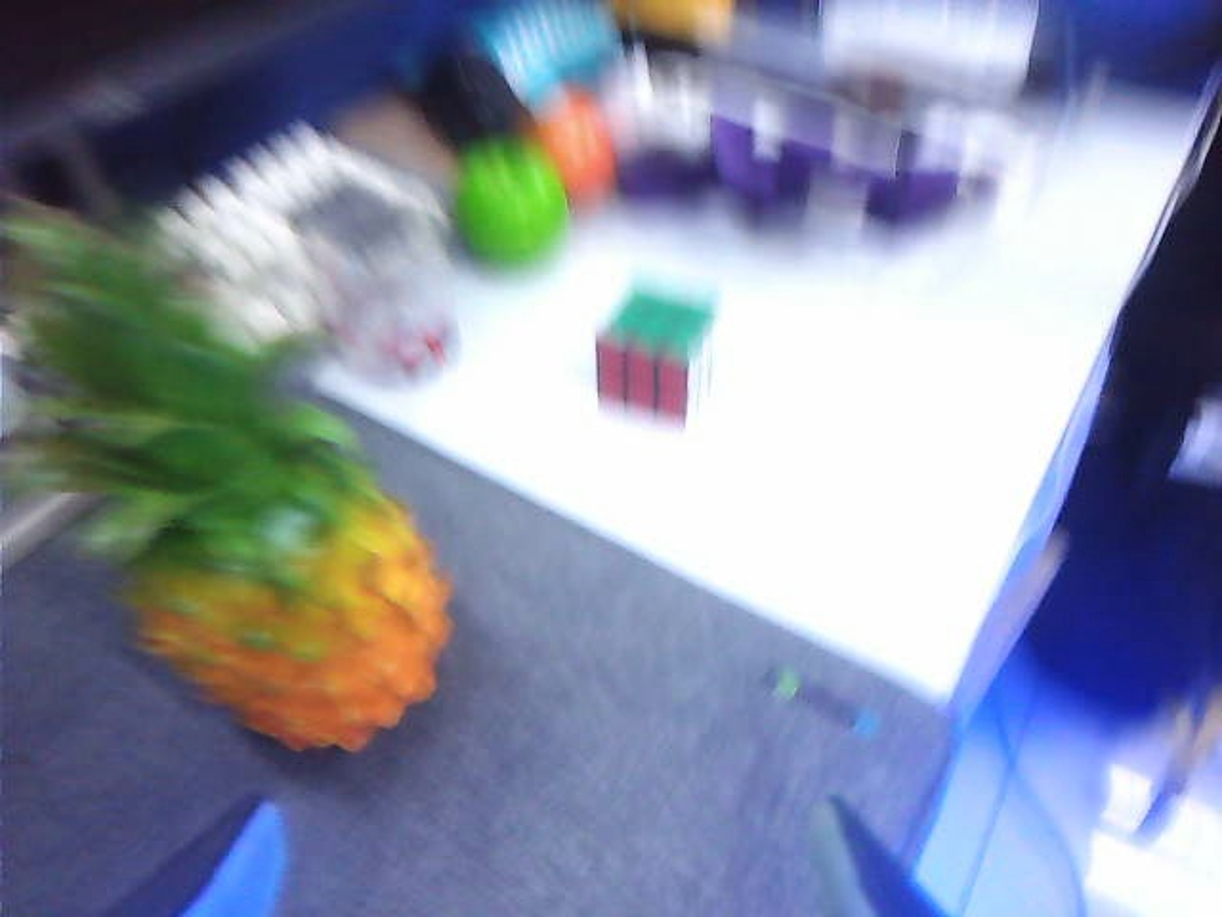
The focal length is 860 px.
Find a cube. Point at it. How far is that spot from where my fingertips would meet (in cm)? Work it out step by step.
Where the fingertips would meet: at (542, 808), depth ≈ 9.5 cm
Cube: at (653, 352), depth ≈ 47.1 cm
Forward = object depth - fingertip depth = 47.1 - 9.5 = 37.6 cm
Right of the fingertips ≈ 2.4 cm
Down from the fingertips ≈ -9.7 cm
Total distance = √(forward² + right² + down²) = √(37.6² + 2.4² + (-9.7)²) = 38.9 cm
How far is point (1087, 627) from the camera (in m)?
1.08
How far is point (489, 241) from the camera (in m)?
0.59
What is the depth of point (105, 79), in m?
0.47
